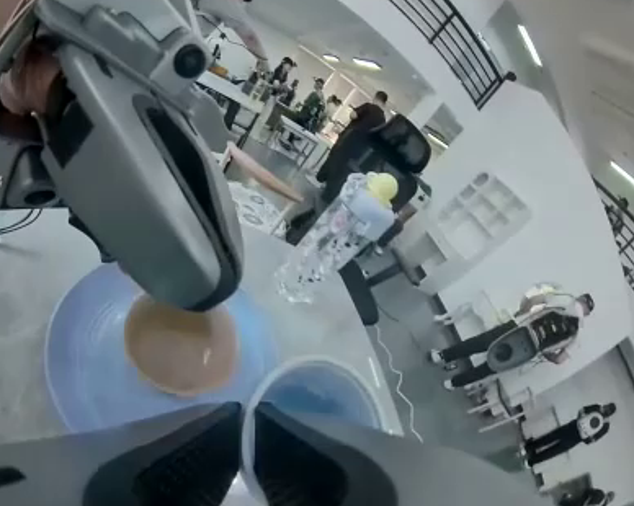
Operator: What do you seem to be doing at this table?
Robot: You seem to be gripping the rim of a clear cup, perhaps to move it on the table.
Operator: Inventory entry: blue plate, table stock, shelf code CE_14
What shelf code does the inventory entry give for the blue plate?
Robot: The shelf code given for the blue plate is CE_14.
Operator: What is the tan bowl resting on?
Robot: The tan bowl is resting on the blue plate.
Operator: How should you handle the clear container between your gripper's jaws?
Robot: Hold it by the rim with gentle pressure and keep it upright, so that it isn't crushed or tipped over.
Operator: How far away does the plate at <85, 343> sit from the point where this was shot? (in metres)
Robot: about 0.16m
